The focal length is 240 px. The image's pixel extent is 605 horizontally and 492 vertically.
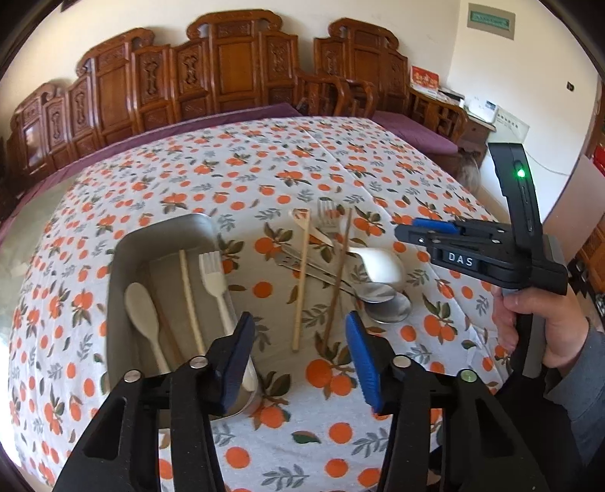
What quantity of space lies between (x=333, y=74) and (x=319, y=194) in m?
1.242

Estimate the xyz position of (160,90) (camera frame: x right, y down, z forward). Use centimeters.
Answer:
(-74.7, -84.3, 87.4)

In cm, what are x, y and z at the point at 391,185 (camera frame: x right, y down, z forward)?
(16.9, -11.7, 41.7)

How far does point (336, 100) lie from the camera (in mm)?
849

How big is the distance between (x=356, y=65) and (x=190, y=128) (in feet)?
3.482

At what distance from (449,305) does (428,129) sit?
1407mm

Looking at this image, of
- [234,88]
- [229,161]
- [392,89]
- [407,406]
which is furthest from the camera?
[392,89]

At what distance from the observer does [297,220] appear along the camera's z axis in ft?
1.066

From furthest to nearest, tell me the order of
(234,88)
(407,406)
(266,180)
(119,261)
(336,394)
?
(234,88)
(266,180)
(119,261)
(336,394)
(407,406)

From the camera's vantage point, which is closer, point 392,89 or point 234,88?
point 234,88

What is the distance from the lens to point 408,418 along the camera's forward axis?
0.048m

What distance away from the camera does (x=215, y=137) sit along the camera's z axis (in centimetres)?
53.9

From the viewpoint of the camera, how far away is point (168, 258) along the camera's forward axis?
260 millimetres

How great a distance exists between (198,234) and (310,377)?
199 mm

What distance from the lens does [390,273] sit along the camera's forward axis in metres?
0.248

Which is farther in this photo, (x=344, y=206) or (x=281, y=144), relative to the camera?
(x=281, y=144)

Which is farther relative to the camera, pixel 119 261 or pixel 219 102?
pixel 219 102

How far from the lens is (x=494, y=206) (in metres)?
1.344

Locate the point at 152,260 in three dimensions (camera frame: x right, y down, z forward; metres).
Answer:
(-0.191, 0.016, 0.254)

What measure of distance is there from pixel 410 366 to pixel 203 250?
10.26 inches

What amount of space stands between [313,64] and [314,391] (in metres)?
1.529

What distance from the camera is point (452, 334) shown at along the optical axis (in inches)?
8.51

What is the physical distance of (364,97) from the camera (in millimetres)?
849
